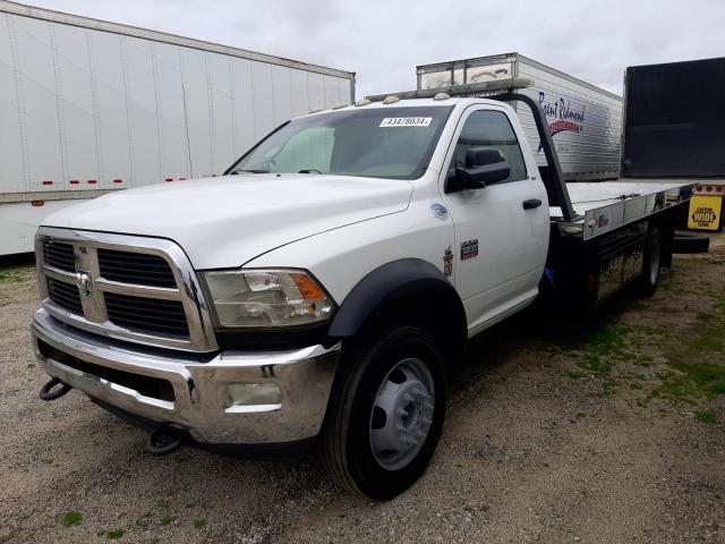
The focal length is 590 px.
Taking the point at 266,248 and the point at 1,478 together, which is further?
the point at 1,478

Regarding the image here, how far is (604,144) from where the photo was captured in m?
18.8

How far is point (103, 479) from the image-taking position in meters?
3.05

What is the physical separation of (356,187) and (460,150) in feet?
2.80

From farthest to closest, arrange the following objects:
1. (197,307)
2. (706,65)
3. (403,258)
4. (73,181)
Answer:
(706,65) → (73,181) → (403,258) → (197,307)

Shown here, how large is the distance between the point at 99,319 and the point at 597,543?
2.35 meters

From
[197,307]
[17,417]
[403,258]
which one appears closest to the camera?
[197,307]

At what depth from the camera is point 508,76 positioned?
41.1 feet

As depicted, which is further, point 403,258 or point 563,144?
point 563,144

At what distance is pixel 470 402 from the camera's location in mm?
3934

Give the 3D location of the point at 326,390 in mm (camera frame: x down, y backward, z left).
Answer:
(472, -2363, 142)

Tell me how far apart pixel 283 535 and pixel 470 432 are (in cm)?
135

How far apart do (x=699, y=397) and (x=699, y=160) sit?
939cm

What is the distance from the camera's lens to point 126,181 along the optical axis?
31.1 ft

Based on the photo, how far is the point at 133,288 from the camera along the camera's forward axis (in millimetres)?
2426

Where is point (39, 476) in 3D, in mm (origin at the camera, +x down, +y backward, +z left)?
(1062, -3080, 1680)

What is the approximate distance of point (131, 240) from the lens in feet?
7.88

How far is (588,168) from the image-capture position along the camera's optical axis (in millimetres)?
17594

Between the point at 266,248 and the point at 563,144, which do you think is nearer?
the point at 266,248

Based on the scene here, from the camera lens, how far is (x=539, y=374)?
4.45m

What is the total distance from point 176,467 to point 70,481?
1.69 feet

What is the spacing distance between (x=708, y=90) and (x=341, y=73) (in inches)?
288

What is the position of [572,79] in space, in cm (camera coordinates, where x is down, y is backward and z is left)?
(-513, -1584, -561)
